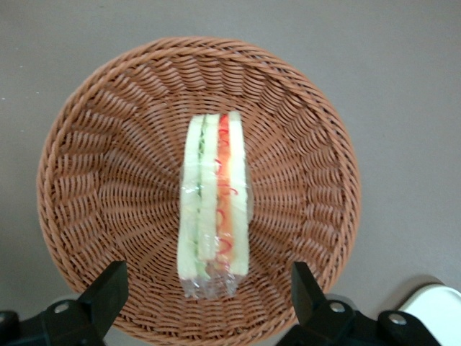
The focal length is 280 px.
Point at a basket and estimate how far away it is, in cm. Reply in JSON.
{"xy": [79, 166], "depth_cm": 26.8}
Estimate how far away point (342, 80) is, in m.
0.293
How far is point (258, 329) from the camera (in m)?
0.269
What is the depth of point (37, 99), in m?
0.290
